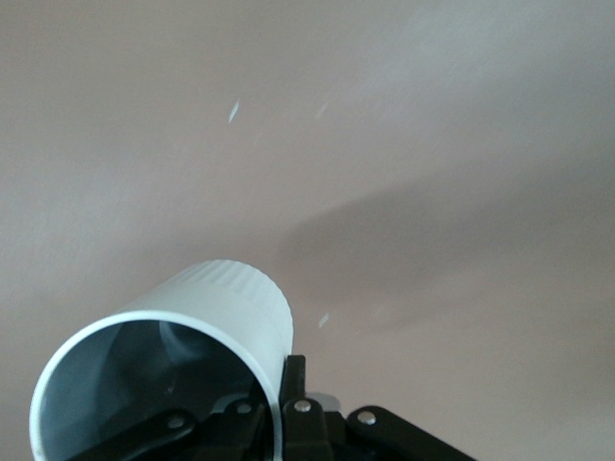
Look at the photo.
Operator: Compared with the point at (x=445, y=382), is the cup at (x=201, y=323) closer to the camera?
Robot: Yes
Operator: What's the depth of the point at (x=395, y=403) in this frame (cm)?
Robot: 32.5 cm
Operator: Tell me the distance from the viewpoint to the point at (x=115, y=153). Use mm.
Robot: 286 mm
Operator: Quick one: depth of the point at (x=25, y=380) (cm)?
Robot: 32.9 cm
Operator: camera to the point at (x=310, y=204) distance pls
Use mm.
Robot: 293 mm
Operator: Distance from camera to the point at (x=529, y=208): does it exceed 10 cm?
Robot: Yes
